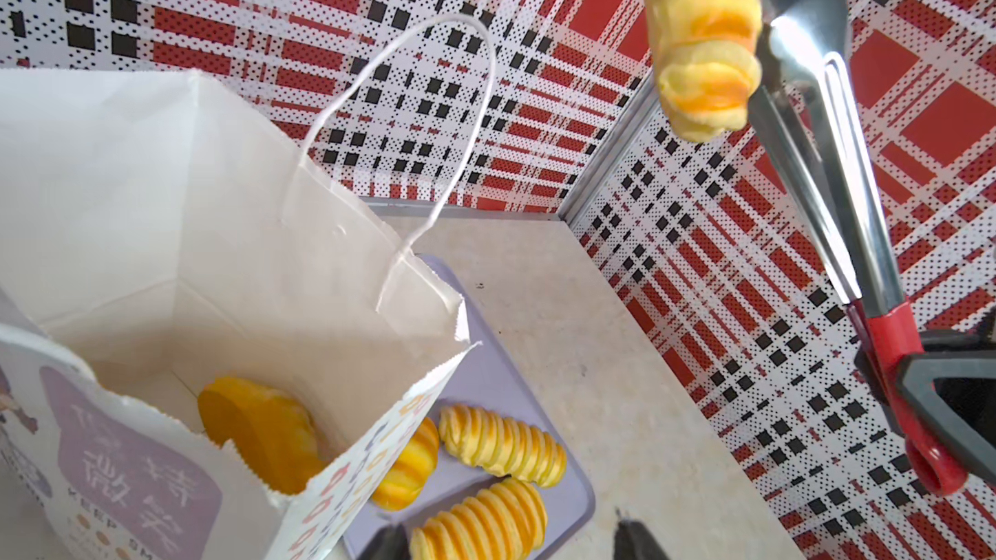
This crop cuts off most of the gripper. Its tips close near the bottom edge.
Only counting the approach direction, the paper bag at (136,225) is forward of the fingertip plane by 8in.
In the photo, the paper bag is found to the left of the gripper.
